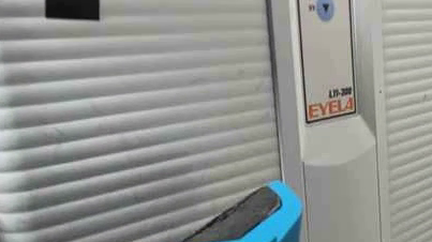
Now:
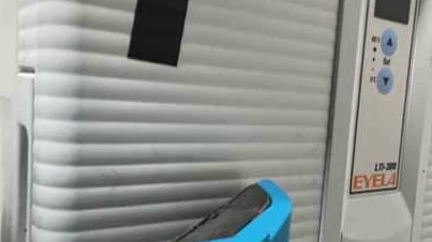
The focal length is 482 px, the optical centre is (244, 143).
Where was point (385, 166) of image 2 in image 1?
[340, 92]
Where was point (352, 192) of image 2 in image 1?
[308, 121]
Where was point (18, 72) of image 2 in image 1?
out of view
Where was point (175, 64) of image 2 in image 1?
[97, 18]
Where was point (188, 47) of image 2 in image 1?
[107, 0]
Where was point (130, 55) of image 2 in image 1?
[48, 14]
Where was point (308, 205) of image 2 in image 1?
[263, 138]
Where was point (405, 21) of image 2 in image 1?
out of view
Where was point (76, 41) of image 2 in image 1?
out of view
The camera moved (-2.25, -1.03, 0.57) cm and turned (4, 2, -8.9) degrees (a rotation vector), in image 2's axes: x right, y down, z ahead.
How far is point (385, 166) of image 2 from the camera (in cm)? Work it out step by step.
In image 1: (340, 92)
Lens distortion: small
Corrected for the turn = (340, 92) rotated by (-4, -2, 8.9) degrees = (326, 140)
Disparity in x = 326 - 385 = -59 px
Pixels from centre = 326 - 244 = 82 px
Depth = (focal length * move right - pixels from centre * move ahead) / disparity = (482 * (-2.25) - 82 * 0.57) / (-59) = (-1084.5 - 46.74) / (-59) = -1131.24 / (-59) = 19.2 cm
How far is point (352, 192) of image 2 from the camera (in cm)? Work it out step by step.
In image 1: (308, 121)
Lens distortion: small
Corrected for the turn = (308, 121) rotated by (-4, -2, 8.9) degrees = (291, 163)
Disparity in x = 291 - 352 = -61 px
Pixels from centre = 291 - 244 = 47 px
Depth = (focal length * move right - pixels from centre * move ahead) / disparity = (482 * (-2.25) - 47 * 0.57) / (-61) = (-1084.5 - 26.79) / (-61) = -1111.29 / (-61) = 18.2 cm
